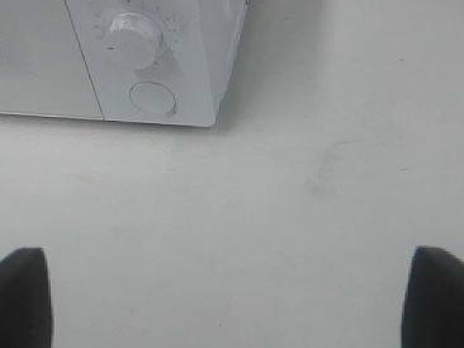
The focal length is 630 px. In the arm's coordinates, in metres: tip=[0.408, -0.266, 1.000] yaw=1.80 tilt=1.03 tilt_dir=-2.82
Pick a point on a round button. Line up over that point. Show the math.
Round button: pixel (154, 97)
Where the gripper would land: below the picture
Offset right in the picture ≈ -0.083 m
Offset up in the picture ≈ 0.269 m
Picture right, in the arm's axes = (cos(yaw), sin(yaw)) = (cos(1.80), sin(1.80)) = (-0.227, 0.974)
Picture up, in the arm's axes = (-sin(yaw), cos(yaw)) = (-0.974, -0.227)
Move = offset right · picture right + offset up · picture up = -0.083 · (-0.227, 0.974) + 0.269 · (-0.974, -0.227) = (-0.243, -0.142) m
Target = tip + move = (0.408, -0.266) + (-0.243, -0.142) = (0.165, -0.408) m
Length of the move = √((-0.243)² + (-0.142)²) = 0.281 m
Already lined up (within 0.02 m)? 0.281 ≥ 0.02, so no
